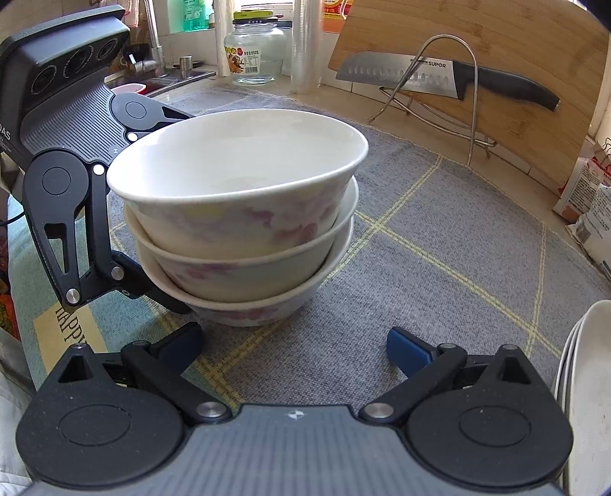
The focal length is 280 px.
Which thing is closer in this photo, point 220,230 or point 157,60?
point 220,230

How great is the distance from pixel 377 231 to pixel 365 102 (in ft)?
1.003

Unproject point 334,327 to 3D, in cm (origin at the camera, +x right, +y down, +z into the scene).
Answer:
(2.2, 3.7, 15.6)

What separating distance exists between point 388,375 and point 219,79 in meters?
0.595

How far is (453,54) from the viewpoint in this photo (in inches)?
8.83

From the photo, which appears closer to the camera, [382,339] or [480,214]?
[382,339]

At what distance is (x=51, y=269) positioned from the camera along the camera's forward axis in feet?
0.309

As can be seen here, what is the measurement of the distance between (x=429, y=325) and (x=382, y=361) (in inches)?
1.58

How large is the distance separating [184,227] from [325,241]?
51mm

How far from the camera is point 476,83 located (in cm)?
21.0

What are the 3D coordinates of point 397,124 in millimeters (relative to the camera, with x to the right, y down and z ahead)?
(140, -188, 339)

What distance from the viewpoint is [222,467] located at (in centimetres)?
3.7

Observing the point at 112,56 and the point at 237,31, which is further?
the point at 237,31

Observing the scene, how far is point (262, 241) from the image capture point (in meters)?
0.087

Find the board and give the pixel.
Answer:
(516, 50)

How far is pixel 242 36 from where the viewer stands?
0.372m

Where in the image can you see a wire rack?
(451, 95)

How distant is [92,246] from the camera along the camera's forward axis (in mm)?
116

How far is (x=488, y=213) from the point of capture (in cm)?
22.8
